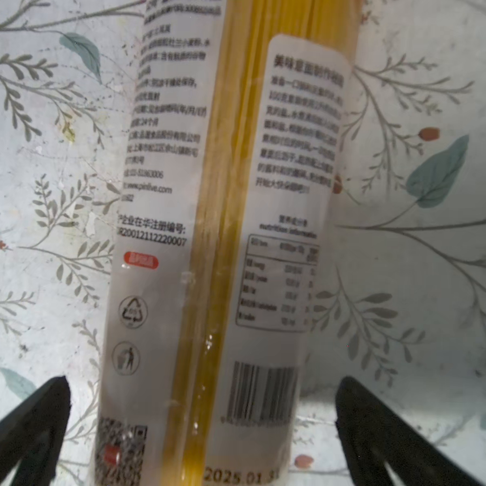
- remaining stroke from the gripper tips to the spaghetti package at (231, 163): 3.6 cm
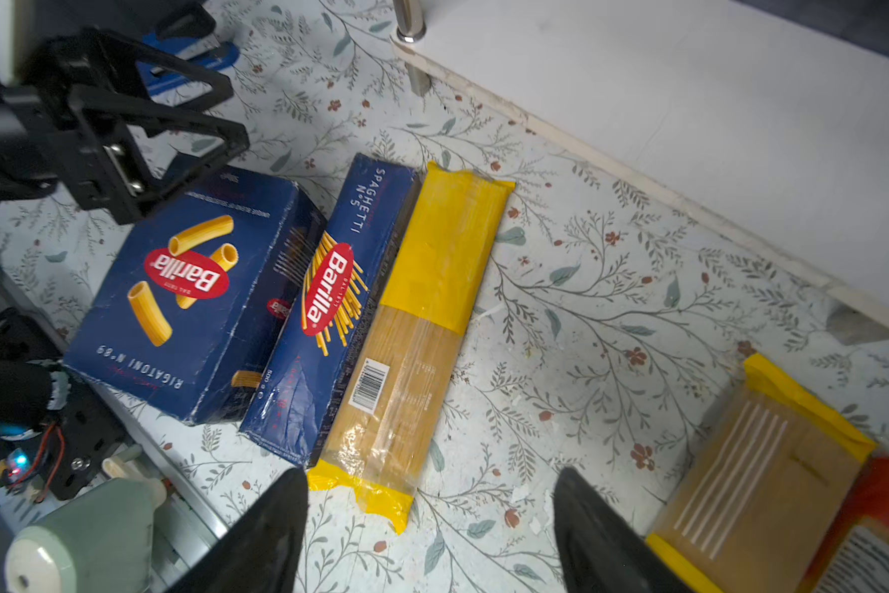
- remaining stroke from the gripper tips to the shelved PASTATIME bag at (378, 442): 13.2 cm
